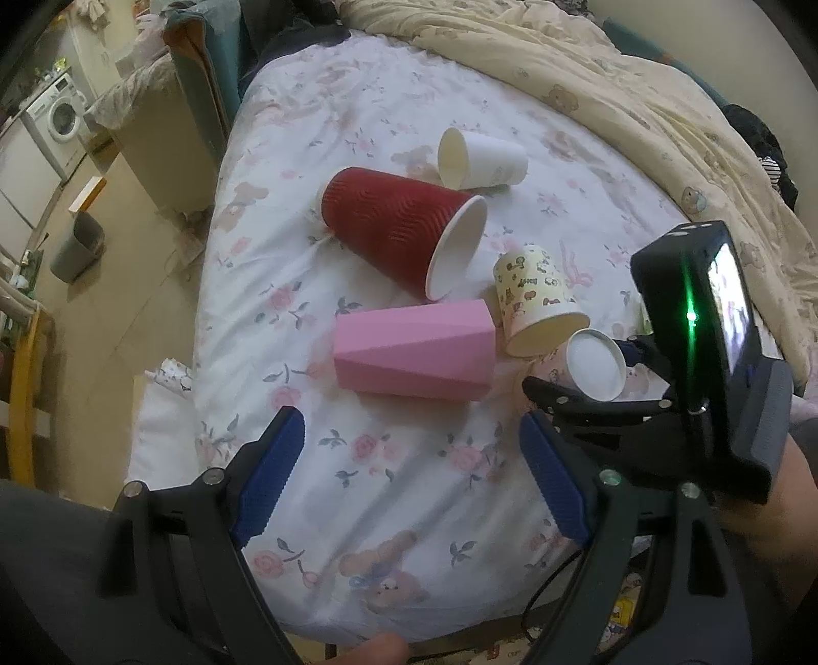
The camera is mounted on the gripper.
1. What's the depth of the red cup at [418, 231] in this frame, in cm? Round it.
20 cm
